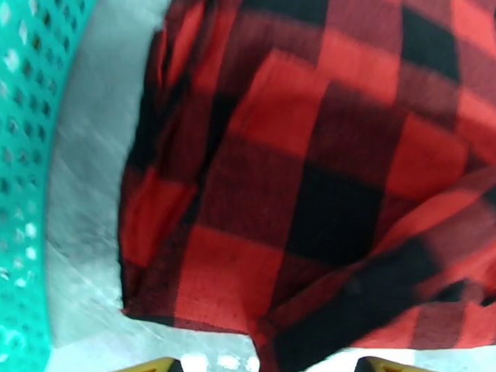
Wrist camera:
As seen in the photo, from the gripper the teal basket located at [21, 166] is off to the left.
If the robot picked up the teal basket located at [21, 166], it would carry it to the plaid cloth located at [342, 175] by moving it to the right in the frame.
